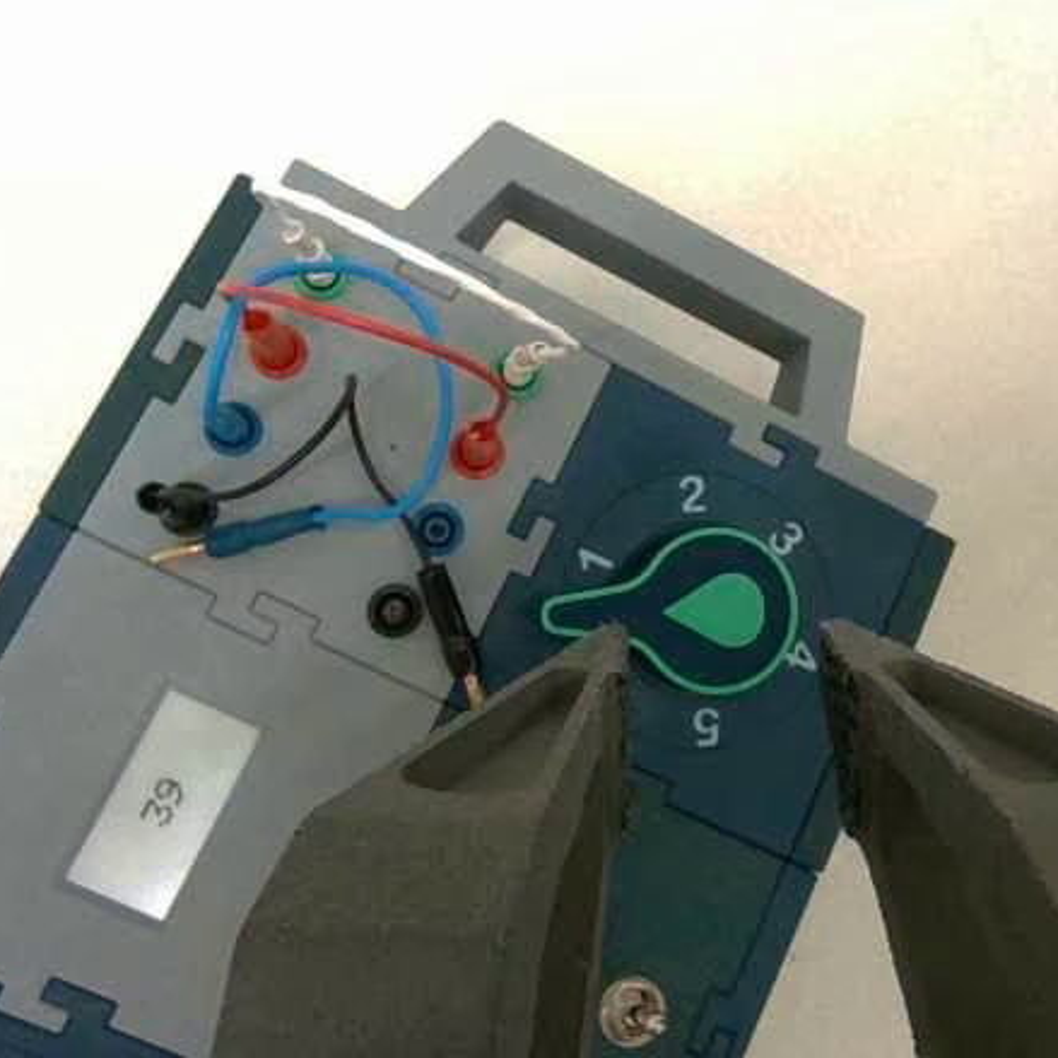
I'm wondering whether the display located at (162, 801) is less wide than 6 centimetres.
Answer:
yes
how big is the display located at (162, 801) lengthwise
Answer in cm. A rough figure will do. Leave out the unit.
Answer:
5
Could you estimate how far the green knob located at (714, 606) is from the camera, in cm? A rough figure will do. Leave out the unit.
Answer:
27
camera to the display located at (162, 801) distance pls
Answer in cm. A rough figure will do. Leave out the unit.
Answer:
26
